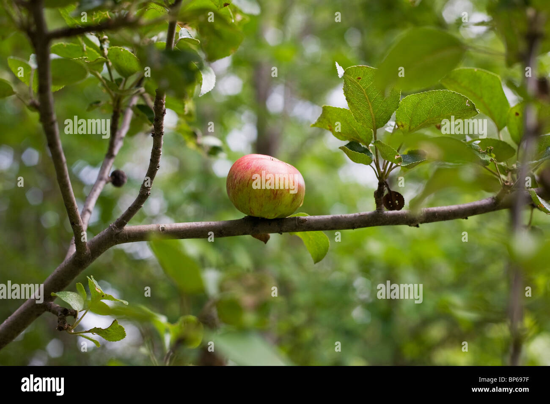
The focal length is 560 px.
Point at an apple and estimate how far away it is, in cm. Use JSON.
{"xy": [265, 186], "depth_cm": 41.8}
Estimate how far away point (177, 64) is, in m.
0.314
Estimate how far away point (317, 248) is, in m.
0.458
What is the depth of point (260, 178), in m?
0.432
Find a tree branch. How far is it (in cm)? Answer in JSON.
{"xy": [106, 162], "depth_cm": 52.6}
